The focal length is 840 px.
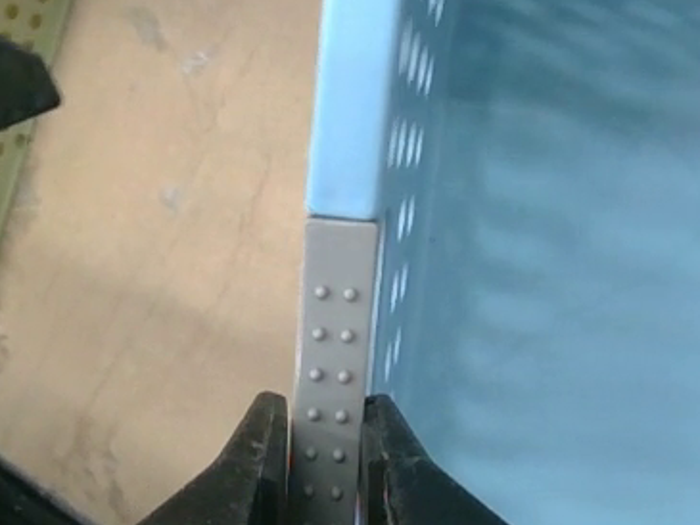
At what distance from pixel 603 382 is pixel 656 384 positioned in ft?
0.047

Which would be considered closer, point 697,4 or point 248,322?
point 697,4

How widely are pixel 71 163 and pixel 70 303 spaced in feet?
0.256

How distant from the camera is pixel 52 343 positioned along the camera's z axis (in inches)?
18.28

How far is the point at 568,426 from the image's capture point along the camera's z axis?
22.3cm

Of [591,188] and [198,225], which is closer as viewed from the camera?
[591,188]

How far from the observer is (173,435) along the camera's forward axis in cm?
41.9

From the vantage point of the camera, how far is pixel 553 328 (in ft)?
0.728

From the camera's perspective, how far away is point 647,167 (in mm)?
219

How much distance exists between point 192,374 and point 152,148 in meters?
0.120

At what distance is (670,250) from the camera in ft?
0.721

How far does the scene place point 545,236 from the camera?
0.723 feet

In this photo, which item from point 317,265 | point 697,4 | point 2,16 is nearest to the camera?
point 317,265

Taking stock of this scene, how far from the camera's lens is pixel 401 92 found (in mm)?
133

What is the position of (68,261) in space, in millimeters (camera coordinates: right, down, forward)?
(-157, 0, 462)

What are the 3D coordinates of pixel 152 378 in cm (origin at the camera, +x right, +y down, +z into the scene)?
(-10.3, 6.1, 42.8)

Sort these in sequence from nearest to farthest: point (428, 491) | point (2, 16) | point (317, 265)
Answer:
point (428, 491), point (317, 265), point (2, 16)

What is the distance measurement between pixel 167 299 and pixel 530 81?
26.0cm

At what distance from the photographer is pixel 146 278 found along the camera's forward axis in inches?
17.11

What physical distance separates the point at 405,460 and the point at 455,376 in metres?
0.119

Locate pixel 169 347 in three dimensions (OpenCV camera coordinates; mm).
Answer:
(-93, 44, 424)

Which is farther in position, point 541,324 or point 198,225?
point 198,225

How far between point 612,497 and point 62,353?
1.087 ft
